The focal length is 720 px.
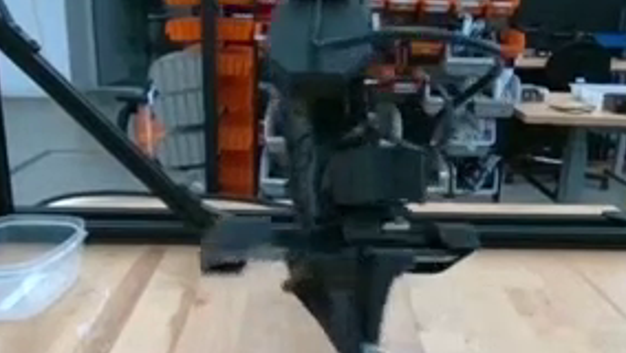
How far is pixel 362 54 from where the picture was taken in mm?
410

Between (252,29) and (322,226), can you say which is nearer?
(322,226)

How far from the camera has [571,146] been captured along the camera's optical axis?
2410 mm

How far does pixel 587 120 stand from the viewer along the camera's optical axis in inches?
86.52

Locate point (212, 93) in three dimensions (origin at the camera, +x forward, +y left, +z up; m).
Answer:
(2.465, 0.337, 0.271)

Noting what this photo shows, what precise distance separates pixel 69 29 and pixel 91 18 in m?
0.162

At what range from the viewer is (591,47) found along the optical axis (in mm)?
3321

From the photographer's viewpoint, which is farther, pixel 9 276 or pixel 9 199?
pixel 9 199

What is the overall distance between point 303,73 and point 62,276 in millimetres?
323

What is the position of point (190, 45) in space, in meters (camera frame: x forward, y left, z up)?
(2.619, 0.434, 0.458)

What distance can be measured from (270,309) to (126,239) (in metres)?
0.219

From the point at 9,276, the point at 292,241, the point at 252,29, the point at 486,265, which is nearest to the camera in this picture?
the point at 292,241

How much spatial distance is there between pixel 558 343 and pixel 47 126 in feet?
12.341

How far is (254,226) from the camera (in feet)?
1.381

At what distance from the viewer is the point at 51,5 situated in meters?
4.827

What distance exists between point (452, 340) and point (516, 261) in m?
0.212

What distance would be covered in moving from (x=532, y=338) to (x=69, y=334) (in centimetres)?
36.1

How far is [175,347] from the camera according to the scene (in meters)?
0.521

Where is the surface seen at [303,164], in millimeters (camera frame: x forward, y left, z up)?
(446, 6, 6)

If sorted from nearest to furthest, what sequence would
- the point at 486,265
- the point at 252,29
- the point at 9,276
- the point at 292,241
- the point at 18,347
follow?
the point at 292,241 < the point at 18,347 < the point at 9,276 < the point at 486,265 < the point at 252,29

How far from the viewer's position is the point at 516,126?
8.305 feet

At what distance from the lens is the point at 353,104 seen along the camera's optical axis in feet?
1.411

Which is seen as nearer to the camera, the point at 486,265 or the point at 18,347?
the point at 18,347
